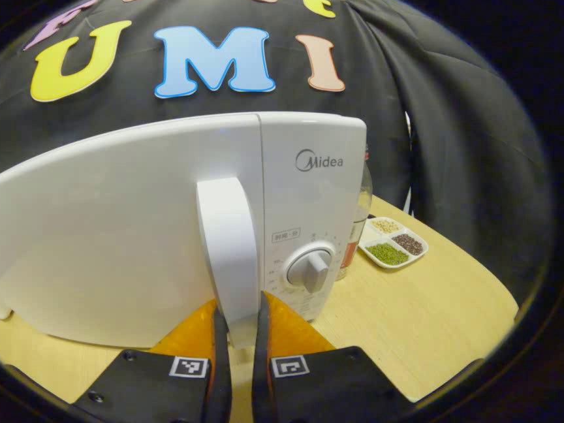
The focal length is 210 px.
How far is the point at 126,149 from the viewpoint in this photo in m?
0.075

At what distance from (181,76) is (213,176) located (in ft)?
1.886

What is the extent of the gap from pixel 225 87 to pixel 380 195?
0.784m

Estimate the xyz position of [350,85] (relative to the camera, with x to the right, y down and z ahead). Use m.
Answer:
(0.308, -0.567, 0.665)

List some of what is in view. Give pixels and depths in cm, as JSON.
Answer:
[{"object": "white microwave", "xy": [117, 235], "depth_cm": 9.1}]

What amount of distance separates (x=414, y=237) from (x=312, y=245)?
0.386m

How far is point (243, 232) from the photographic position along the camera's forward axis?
8.5 cm

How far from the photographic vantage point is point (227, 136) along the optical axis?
93mm

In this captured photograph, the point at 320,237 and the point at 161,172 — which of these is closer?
the point at 161,172

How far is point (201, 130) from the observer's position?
87 mm

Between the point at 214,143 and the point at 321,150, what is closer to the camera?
the point at 214,143

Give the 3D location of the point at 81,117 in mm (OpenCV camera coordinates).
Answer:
(-528, -310, 307)

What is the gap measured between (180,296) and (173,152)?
0.381ft

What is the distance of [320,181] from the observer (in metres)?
0.127

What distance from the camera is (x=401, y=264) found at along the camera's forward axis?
33.0 centimetres

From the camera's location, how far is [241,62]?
479mm

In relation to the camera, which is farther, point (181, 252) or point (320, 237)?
point (320, 237)

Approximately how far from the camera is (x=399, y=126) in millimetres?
775
